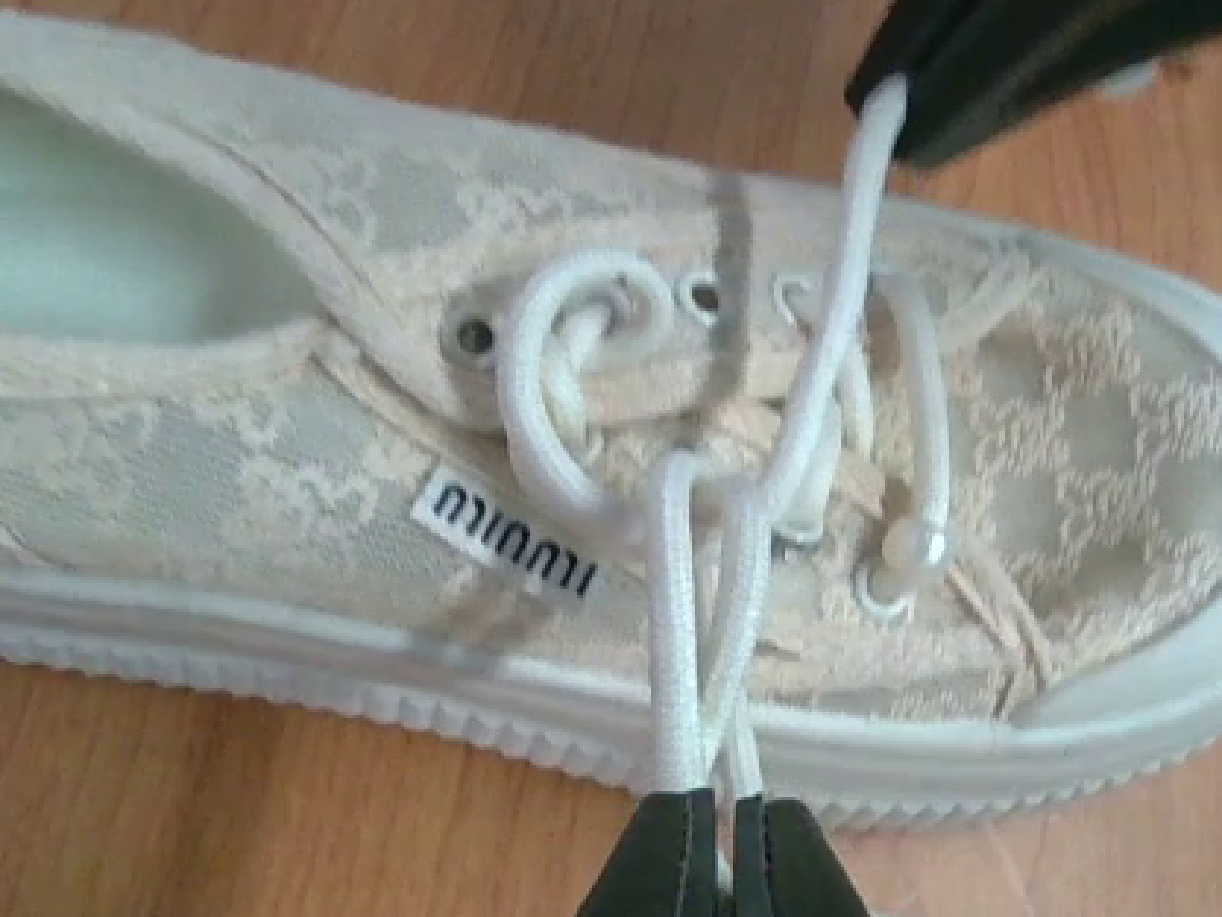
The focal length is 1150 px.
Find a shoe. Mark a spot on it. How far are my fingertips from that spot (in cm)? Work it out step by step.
Where the fingertips would meet: at (727, 870), depth ≈ 9.5 cm
Shoe: at (218, 376), depth ≈ 12.8 cm
Ahead = object depth - fingertip depth = 12.8 - 9.5 = 3.3 cm
Right of the fingertips ≈ -5.7 cm
Down from the fingertips ≈ -4.3 cm
Total distance = √(ahead² + right² + down²) = √(3.3² + (-5.7)² + (-4.3)²) = 7.9 cm
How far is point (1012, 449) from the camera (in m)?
0.185
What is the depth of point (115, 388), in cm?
12.2
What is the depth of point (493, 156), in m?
0.150
